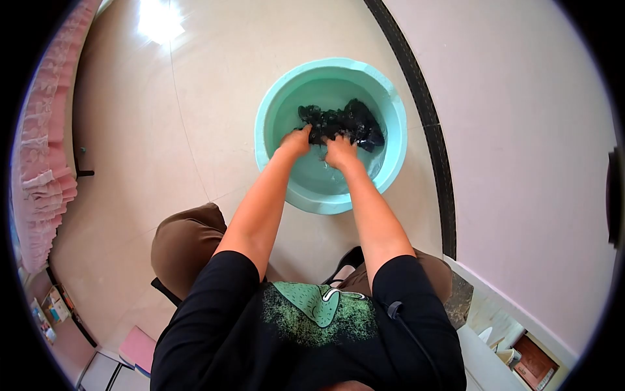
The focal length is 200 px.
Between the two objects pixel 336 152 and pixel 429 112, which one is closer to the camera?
pixel 336 152

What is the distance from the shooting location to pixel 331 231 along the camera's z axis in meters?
0.666

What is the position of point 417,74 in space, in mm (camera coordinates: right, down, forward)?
(342, -417, 525)

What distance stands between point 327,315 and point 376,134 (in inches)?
18.49

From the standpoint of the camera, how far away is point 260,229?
0.327 m

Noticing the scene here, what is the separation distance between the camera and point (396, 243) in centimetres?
32.3

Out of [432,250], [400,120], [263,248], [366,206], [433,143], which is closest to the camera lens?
[263,248]

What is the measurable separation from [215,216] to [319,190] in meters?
0.281

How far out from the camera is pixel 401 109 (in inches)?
17.74

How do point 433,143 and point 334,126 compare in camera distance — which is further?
point 433,143

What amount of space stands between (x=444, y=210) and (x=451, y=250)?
18.0 cm

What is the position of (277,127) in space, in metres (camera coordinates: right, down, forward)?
(-0.111, -0.194, 0.530)

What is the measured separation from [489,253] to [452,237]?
0.591 feet

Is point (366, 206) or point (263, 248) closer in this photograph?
point (263, 248)

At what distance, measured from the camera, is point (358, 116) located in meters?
0.514

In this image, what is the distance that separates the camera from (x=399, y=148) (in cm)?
47.9

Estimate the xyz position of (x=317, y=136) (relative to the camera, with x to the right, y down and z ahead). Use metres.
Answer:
(0.003, -0.164, 0.525)

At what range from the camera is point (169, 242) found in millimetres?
231

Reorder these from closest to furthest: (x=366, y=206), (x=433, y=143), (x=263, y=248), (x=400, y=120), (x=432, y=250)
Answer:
(x=263, y=248) < (x=366, y=206) < (x=400, y=120) < (x=433, y=143) < (x=432, y=250)

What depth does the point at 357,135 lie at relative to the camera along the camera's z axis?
531mm

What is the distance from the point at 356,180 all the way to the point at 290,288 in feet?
0.868

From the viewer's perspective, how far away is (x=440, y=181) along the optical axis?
663mm

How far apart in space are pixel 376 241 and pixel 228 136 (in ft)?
1.735
